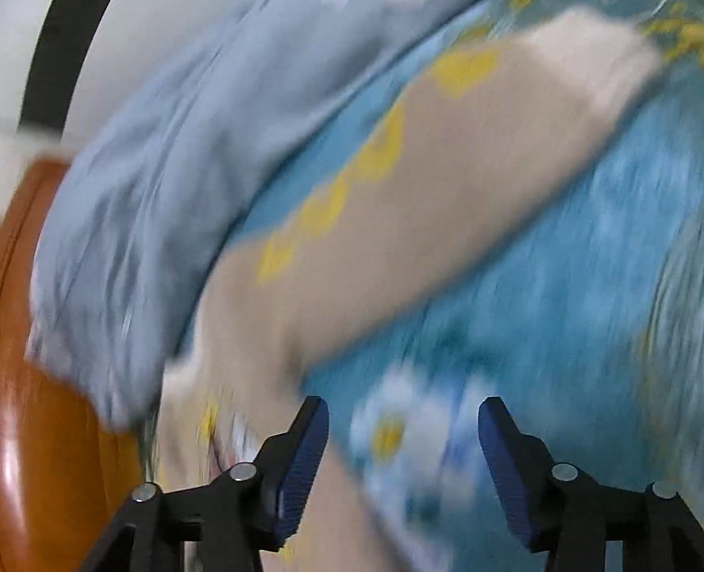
1. Distance from the spot at (x=514, y=548) to the spot at (x=118, y=400) in mm?
about 754 mm
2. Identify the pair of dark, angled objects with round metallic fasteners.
They are the fingers of a gripper.
3. What is the true 3D distance from the point at (x=210, y=136) to the spot at (x=205, y=103) in mm?
about 37 mm
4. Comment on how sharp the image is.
Blurry, especially the fabrics
5. Compare the spot at (x=433, y=467) with the point at (x=210, y=136): which one is closer to the camera?
the spot at (x=433, y=467)
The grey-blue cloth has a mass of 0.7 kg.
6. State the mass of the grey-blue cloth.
0.7 kg
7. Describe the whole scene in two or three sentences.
Two dark gripper fingers reach in from the bottom edge over a blue fabric surface with a white and yellow flower pattern. A beige, sock-like piece of fabric with yellow markings and a pale end lies across it, next to a bunched grey-blue cloth. A shiny orange-brown surface, possibly leather, shows at the left edge.
